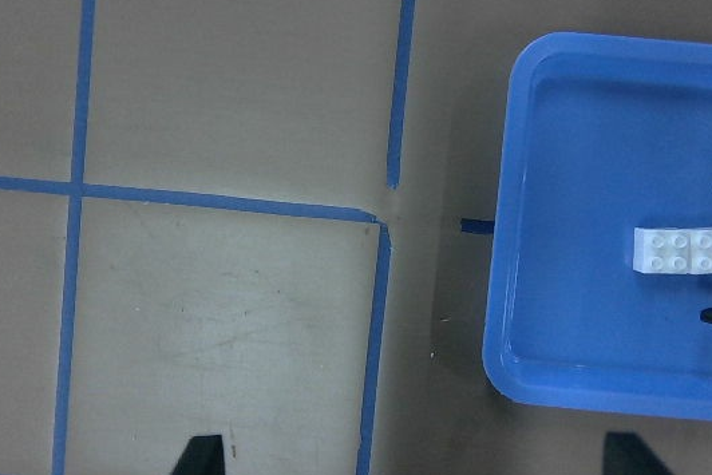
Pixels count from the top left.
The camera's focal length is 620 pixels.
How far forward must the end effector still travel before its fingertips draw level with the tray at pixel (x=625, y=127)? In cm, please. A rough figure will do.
31 centimetres

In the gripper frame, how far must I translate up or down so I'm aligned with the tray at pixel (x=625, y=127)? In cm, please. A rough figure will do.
up by 9 centimetres

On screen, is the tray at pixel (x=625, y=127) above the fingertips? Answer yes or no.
yes

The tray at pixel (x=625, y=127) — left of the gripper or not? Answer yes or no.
no

